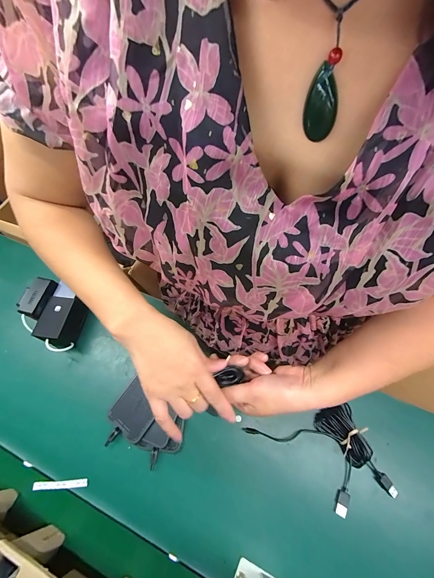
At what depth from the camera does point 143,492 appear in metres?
0.410

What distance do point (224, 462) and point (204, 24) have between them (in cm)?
50.3

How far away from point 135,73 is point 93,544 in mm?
599

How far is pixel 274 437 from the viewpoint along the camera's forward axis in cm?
43.0

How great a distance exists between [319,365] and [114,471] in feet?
1.223

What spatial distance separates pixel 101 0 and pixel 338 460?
1.886 ft

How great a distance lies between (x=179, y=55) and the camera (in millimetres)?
126

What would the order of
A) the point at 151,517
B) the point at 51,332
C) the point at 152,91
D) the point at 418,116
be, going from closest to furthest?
the point at 418,116
the point at 152,91
the point at 151,517
the point at 51,332

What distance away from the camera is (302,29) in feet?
0.374

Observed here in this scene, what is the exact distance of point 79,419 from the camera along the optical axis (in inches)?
17.70

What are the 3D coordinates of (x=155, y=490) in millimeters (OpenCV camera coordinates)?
(-98, 323, 411)

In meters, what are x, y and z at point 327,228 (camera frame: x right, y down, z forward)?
(0.067, -0.036, 0.155)

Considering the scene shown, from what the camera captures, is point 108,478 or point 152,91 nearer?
point 152,91

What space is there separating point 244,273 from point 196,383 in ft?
0.494

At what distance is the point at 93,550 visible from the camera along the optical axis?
1.304ft

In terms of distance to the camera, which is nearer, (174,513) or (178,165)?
(178,165)

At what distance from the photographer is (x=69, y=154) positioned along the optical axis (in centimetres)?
21.8

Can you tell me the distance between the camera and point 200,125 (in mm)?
136

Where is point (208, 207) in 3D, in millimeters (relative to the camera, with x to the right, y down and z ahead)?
(-5, -49, 157)

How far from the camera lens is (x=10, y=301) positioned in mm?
579

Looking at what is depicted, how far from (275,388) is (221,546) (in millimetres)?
293

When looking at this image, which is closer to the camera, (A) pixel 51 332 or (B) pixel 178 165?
(B) pixel 178 165

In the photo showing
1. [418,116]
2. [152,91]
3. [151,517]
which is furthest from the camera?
[151,517]
